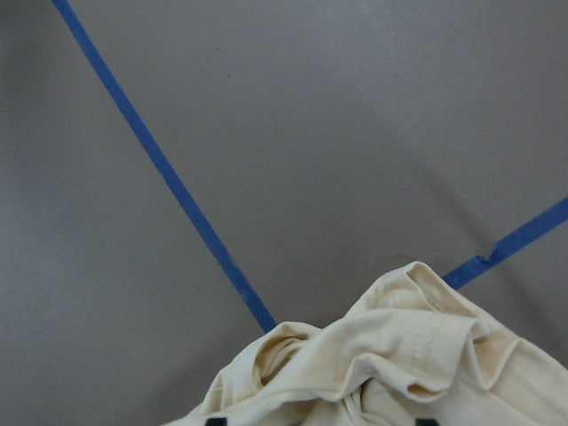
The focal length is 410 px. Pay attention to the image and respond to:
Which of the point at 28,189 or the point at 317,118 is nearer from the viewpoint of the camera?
the point at 317,118

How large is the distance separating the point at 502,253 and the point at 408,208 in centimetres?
5.5

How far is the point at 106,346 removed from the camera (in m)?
0.294

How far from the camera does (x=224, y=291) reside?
10.59 inches

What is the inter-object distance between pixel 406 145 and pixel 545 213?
81 mm

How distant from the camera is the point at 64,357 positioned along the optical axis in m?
0.304

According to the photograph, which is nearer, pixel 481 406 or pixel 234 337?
pixel 481 406

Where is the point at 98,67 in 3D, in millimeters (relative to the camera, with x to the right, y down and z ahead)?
(-139, -107, 304)

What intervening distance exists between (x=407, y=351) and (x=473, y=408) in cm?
4.4

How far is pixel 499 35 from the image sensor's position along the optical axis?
0.744 feet

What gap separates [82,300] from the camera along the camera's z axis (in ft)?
0.989

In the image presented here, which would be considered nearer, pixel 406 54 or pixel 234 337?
pixel 406 54

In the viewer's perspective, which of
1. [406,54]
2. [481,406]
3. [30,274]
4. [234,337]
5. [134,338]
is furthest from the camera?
[30,274]

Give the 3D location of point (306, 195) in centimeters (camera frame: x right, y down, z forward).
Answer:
(1.3, -1.0, 25.5)

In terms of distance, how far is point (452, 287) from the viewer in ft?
0.752

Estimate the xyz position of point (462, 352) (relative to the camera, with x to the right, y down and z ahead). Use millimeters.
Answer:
(87, 69, 200)

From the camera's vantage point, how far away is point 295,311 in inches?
10.05

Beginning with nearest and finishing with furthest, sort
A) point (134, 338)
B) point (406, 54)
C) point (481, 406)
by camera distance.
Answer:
point (481, 406) → point (406, 54) → point (134, 338)

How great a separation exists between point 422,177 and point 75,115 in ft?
0.828

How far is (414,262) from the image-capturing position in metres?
0.225

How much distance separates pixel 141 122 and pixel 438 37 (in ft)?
0.662

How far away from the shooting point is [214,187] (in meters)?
0.274

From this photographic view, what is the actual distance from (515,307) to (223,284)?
172mm
